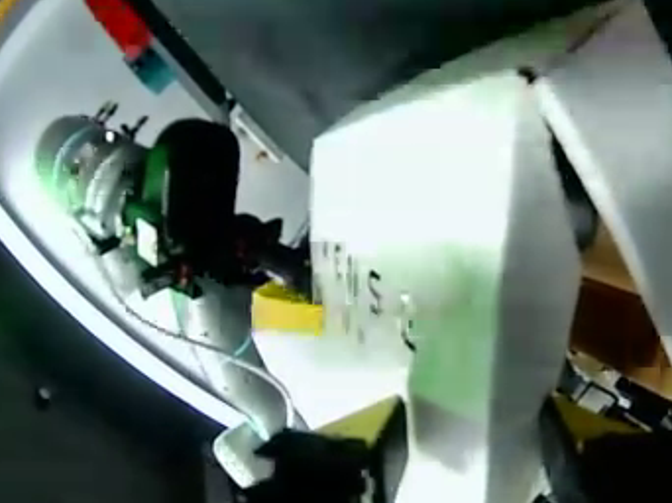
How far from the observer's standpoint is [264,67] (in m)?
0.369

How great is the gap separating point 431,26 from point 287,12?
125 mm

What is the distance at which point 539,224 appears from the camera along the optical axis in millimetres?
70

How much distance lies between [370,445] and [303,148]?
51.8 cm

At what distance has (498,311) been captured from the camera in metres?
0.075

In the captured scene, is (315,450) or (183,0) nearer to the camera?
(315,450)

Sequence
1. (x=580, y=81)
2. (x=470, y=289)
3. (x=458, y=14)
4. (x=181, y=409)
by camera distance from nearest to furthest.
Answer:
(x=580, y=81) → (x=470, y=289) → (x=458, y=14) → (x=181, y=409)

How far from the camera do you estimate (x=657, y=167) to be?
0.218ft

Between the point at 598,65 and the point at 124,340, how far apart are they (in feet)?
10.044

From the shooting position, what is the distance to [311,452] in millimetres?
83

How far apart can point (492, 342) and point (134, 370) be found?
10.701ft

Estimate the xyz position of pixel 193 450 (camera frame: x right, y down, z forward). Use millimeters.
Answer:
(-1329, 1633, 3091)

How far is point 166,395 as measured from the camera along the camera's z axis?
2899mm

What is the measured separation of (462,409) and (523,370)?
19mm

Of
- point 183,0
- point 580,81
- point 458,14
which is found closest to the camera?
point 580,81

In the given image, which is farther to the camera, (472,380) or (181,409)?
(181,409)

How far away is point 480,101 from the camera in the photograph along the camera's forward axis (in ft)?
0.228

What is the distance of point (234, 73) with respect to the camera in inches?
20.68

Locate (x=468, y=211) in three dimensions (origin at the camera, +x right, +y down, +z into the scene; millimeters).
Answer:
(26, -8, 79)

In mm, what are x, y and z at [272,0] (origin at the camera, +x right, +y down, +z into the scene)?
(-50, -149, 219)

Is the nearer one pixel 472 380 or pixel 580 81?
pixel 580 81

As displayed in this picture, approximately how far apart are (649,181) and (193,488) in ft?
12.829

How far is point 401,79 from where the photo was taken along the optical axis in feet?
0.587
